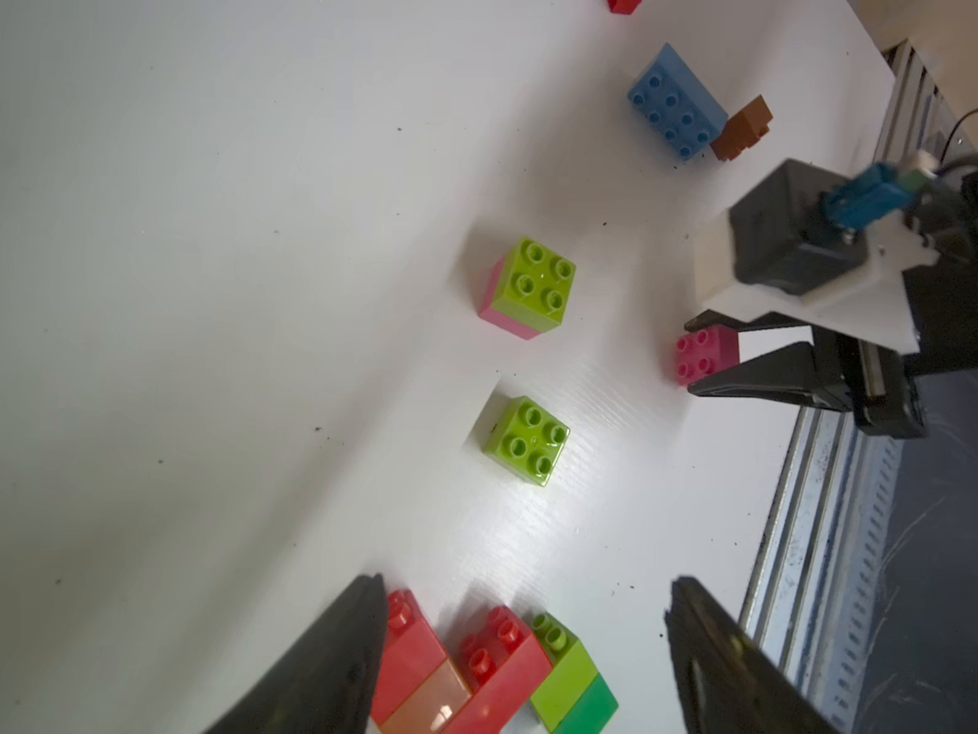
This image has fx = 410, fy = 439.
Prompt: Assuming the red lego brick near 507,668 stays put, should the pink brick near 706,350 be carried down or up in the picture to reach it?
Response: down

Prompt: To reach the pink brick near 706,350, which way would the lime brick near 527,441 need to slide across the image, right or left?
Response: right

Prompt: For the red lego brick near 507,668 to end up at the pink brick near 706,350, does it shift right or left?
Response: right

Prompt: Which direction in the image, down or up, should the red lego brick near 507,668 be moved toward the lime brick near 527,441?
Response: up

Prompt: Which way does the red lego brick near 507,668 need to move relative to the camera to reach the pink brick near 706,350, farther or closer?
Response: farther

